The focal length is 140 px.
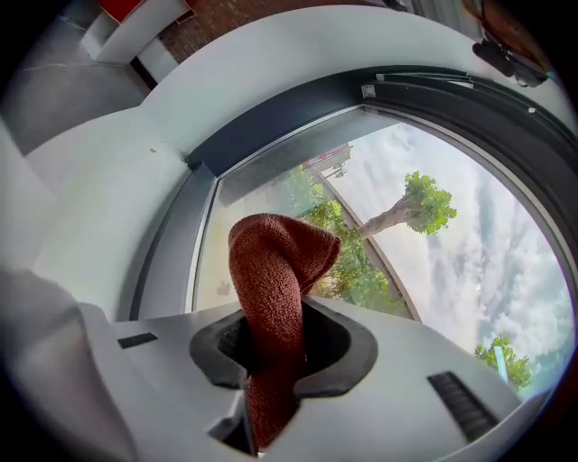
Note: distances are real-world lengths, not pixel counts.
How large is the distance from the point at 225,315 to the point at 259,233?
0.179 feet

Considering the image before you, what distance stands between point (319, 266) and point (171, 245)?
0.817 ft

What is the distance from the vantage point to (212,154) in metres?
0.38

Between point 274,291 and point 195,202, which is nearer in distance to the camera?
point 274,291

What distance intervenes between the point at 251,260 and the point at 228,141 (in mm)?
438

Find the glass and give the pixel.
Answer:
[378, 198]

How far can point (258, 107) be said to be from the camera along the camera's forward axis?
1.047 feet

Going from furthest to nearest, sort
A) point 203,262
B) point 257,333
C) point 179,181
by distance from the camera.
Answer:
point 179,181, point 203,262, point 257,333

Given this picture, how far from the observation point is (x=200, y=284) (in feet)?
0.69

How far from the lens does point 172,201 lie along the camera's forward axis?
0.906 ft

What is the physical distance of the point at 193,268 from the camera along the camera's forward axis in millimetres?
213

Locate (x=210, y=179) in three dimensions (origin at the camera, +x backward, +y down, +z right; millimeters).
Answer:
(-391, -157, -246)

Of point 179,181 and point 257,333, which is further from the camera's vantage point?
point 179,181

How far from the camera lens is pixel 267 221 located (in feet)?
0.29

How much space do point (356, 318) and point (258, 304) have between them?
0.05 metres

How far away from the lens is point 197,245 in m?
0.24

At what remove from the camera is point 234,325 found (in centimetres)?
6.3

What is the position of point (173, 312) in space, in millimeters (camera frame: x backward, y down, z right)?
(-145, 123, -165)

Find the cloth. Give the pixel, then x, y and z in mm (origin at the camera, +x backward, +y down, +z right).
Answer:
[275, 270], at (-78, 25, -7)
